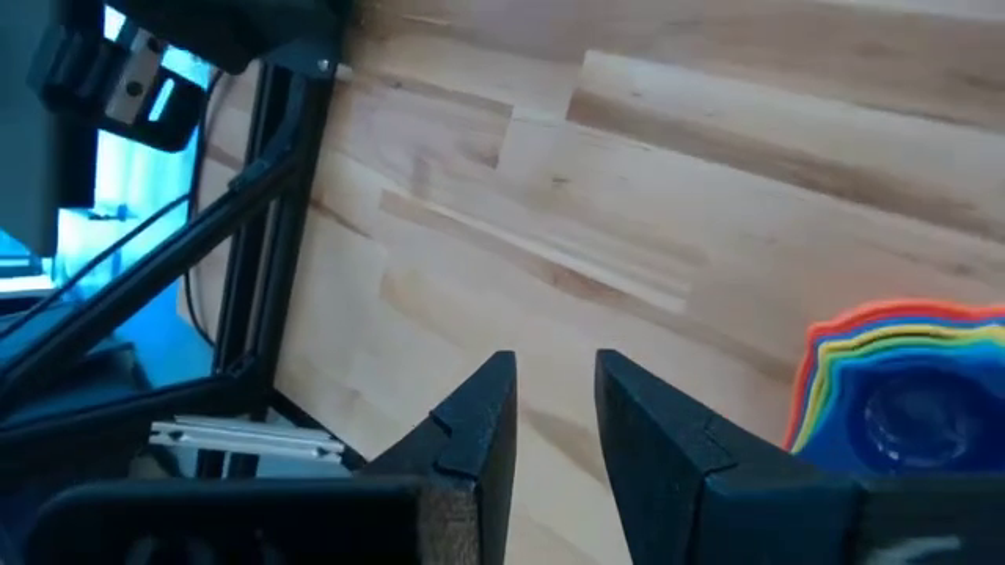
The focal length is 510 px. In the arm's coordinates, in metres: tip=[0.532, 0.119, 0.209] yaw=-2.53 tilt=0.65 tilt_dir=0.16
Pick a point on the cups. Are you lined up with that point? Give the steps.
Cups: at (902, 391)
Spot straight below the gripper: (743, 290)
Offset right in the picture ≈ 0.068 m
Offset up in the picture ≈ -0.030 m
Picture right, in the arm's axes = (cos(yaw), sin(yaw)) = (cos(-2.53), sin(-2.53)) = (-0.819, -0.574)
Picture up, in the arm's axes = (-sin(yaw), cos(yaw)) = (0.574, -0.819)
Move = offset right × picture right + offset up × picture up = 0.068 × (-0.819, -0.574) + (-0.030) × (0.574, -0.819) = (-0.073, -0.014) m
New position = tip + move = (0.532, 0.119) + (-0.073, -0.014) = (0.459, 0.105) m
Length of the move = √((-0.073)² + (-0.014)²) = 0.074 m
Lined up (within 0.02 m)? 0.074 ≥ 0.02, so no
